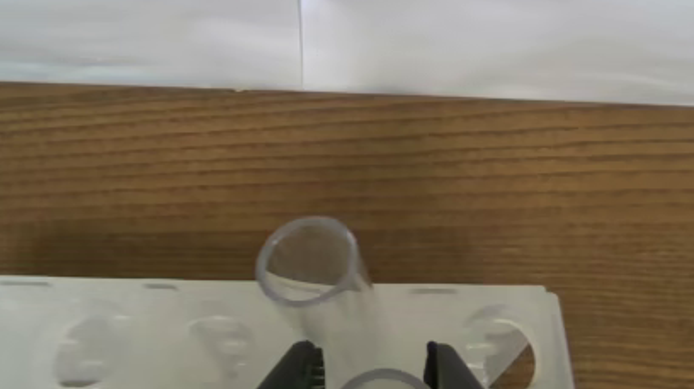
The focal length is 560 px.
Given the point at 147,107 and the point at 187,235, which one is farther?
the point at 147,107

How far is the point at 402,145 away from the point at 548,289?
3.80 inches

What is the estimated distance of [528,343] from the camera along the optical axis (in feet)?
0.414

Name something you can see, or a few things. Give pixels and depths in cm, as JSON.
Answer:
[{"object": "rack", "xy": [9, 320], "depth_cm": 12.4}]

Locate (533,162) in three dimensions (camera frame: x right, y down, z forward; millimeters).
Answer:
(91, -16, 269)

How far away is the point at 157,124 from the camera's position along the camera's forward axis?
10.91 inches

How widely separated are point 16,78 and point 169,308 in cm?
22.4

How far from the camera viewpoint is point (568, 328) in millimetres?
222

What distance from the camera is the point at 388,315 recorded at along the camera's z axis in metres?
0.126

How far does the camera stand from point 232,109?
11.14 inches

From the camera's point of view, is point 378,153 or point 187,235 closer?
point 187,235

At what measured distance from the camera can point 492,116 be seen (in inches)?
11.19

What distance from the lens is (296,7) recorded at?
24.7cm

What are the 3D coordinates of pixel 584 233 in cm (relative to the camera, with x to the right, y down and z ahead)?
(10.7, 1.8, 24.6)

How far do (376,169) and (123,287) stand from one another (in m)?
0.154

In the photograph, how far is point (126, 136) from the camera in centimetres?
27.3

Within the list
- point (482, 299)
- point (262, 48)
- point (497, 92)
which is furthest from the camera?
point (497, 92)

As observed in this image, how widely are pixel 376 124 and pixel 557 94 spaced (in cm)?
9.6
